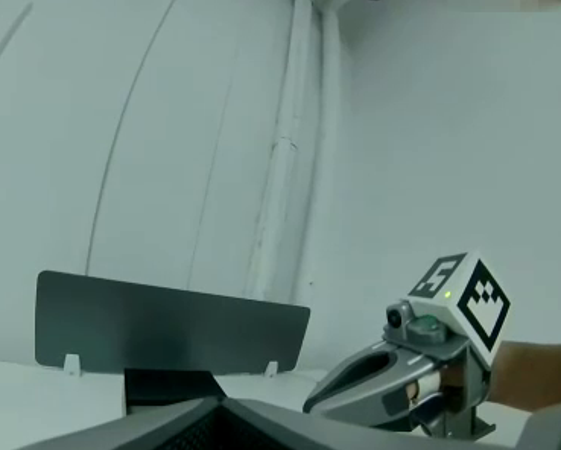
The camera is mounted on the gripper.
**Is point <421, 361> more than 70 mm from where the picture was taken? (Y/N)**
Y

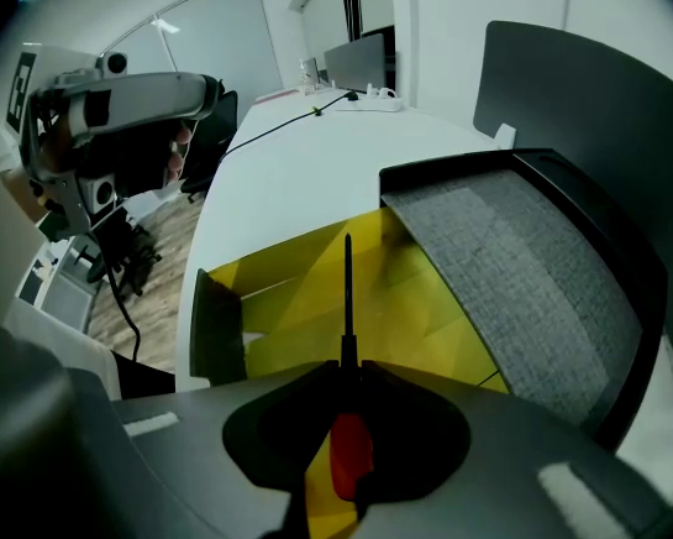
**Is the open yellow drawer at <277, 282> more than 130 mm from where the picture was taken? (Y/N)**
Y

